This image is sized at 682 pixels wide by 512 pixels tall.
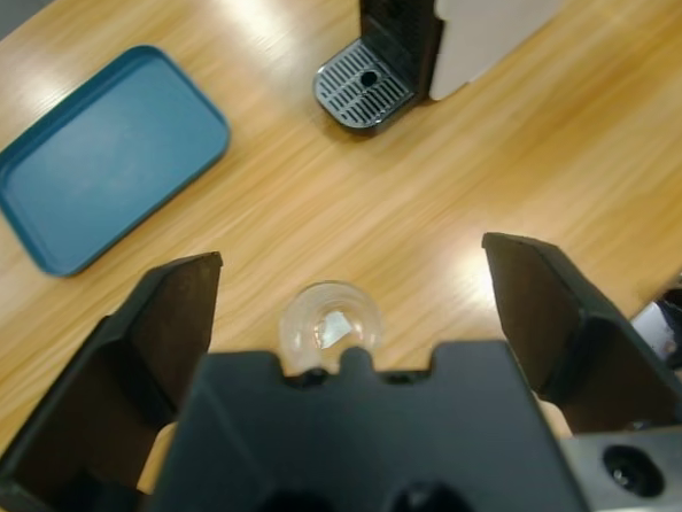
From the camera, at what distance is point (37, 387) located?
12.85 inches

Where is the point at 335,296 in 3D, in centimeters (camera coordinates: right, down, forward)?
(-0.5, 3.9, 32.4)

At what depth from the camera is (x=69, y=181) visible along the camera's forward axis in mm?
372

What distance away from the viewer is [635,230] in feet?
1.045

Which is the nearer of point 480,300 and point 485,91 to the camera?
point 480,300

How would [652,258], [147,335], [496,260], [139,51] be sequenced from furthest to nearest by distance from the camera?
[139,51] > [652,258] > [496,260] > [147,335]

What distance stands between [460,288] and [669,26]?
384 millimetres

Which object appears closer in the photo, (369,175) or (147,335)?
(147,335)

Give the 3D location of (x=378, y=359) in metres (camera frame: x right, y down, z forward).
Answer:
(0.035, 0.096, 0.310)

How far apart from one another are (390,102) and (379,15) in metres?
0.070

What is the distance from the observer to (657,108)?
34.6 cm

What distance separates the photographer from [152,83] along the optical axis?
39.1 centimetres

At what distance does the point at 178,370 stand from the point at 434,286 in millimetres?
267

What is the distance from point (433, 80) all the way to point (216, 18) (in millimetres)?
264

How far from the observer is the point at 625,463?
0.047m

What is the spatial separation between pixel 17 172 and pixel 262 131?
276 millimetres

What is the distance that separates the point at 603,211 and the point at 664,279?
0.082 m

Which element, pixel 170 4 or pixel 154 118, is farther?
pixel 170 4

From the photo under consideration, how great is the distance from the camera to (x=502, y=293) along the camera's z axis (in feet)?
0.351

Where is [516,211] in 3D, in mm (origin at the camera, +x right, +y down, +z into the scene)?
(170, -43, 332)

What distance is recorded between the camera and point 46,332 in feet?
1.111

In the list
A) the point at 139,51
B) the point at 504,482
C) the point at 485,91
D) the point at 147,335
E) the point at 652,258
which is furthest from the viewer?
the point at 139,51

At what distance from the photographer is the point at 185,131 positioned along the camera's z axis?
37.4cm
